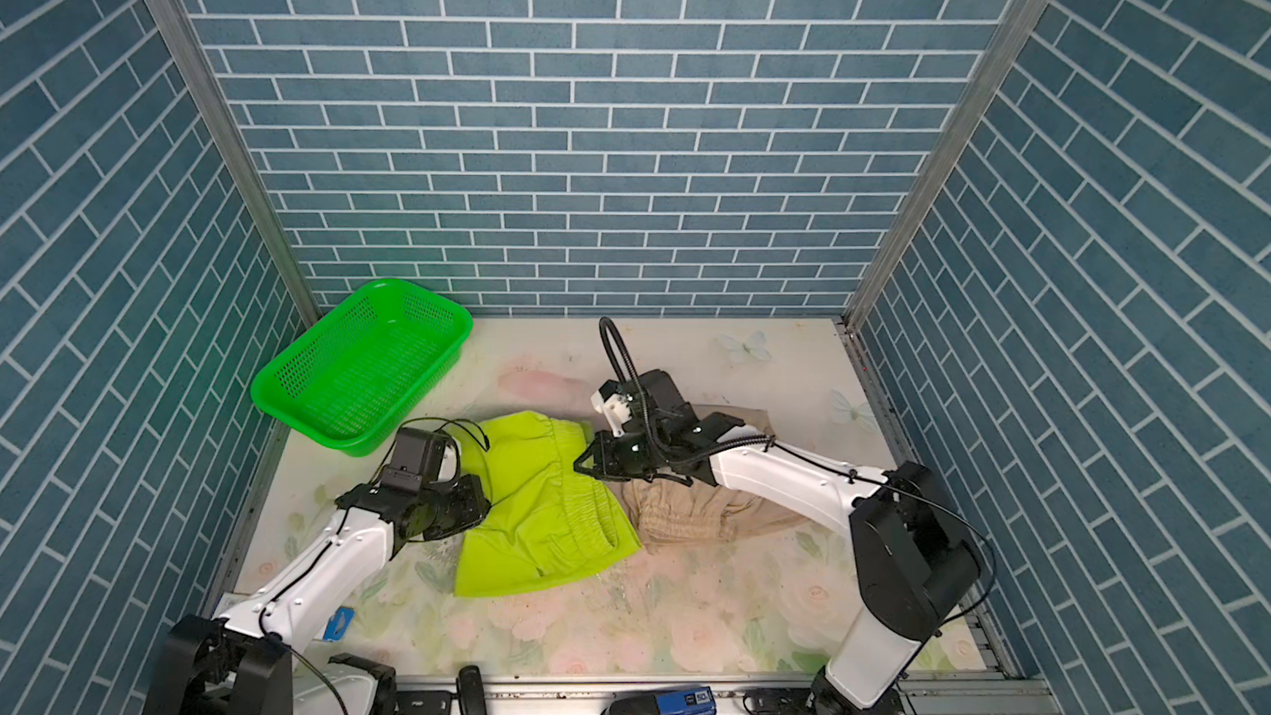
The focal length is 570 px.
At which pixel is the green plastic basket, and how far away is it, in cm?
(356, 368), 115.8 cm
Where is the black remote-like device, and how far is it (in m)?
(471, 695), 0.750 m
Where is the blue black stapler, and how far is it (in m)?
(633, 713), 0.712 m
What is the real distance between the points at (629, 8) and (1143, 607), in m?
0.990
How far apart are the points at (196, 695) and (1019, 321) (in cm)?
108.1
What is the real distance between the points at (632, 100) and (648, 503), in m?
0.653
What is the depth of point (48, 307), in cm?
62.5
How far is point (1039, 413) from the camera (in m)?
0.788
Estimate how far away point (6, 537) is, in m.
0.577
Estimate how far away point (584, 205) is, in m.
1.062
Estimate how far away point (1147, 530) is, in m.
0.644
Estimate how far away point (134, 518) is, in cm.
74.6
